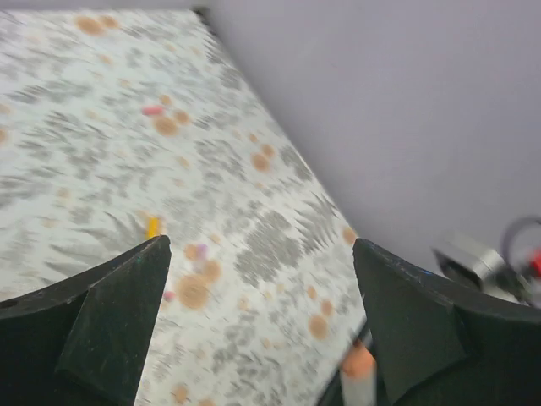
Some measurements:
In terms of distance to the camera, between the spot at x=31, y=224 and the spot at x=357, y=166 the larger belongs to the spot at x=357, y=166.
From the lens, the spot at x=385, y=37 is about 22in away.
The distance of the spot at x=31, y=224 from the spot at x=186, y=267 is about 7in.
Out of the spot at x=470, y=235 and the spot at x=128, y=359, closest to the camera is the spot at x=128, y=359.
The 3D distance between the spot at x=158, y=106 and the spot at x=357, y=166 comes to 16in.
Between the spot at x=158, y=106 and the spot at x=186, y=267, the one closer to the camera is the spot at x=186, y=267.
